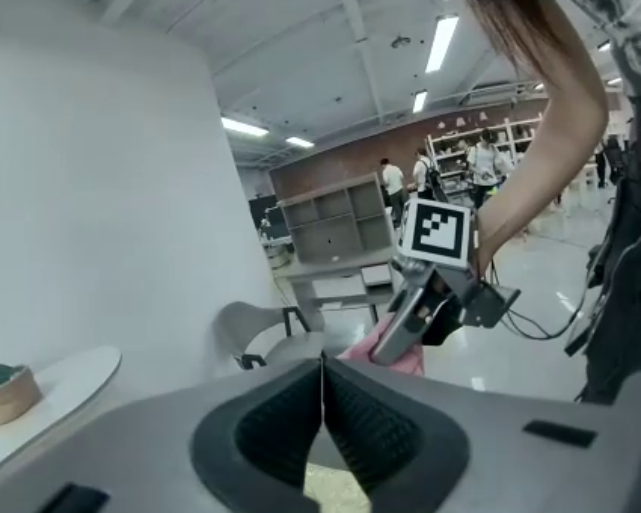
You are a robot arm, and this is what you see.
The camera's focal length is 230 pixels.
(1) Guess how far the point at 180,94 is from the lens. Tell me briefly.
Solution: 1.27 m.
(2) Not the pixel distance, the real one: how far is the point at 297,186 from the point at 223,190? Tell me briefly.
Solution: 3.74 m
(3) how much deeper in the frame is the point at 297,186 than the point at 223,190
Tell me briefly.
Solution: Approximately 3.56 m.
